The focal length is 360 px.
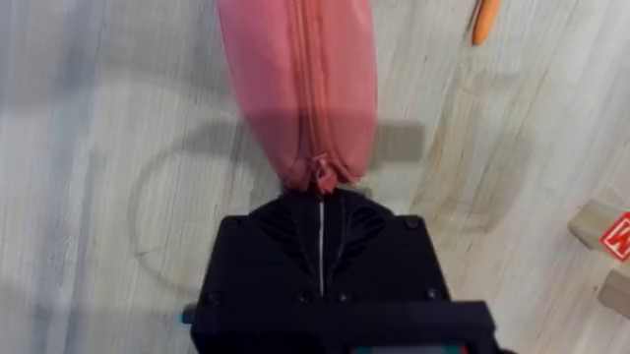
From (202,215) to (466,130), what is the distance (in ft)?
0.65

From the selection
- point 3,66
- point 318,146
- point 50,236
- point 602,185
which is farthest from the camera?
point 602,185

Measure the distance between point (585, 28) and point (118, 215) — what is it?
1.155ft

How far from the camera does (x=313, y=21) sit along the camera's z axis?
0.18 metres

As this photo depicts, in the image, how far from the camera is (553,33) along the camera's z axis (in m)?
0.25

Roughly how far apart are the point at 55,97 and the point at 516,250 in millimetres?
348

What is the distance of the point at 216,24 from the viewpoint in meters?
0.23

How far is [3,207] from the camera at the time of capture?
0.801 feet

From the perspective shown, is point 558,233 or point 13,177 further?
point 558,233

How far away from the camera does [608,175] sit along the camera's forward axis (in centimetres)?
27.8

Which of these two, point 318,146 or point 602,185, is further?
point 602,185

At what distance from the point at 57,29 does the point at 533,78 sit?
1.040 feet

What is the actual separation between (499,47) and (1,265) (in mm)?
380

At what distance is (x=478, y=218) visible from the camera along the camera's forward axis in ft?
0.91

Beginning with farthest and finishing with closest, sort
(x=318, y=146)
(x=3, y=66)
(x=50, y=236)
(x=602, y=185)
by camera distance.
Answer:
(x=602, y=185)
(x=50, y=236)
(x=3, y=66)
(x=318, y=146)

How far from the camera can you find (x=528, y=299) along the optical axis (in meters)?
0.30

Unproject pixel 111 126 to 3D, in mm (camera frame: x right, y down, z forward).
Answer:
(-138, -30, 239)

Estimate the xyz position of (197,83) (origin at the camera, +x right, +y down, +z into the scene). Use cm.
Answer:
(-8.0, -5.9, 23.7)

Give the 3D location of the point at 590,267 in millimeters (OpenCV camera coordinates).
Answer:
(222, 79, 295)

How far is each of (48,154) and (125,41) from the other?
92 mm

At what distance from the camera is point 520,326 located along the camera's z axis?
302 mm

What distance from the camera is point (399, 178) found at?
0.26 metres

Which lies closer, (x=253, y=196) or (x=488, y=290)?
(x=253, y=196)
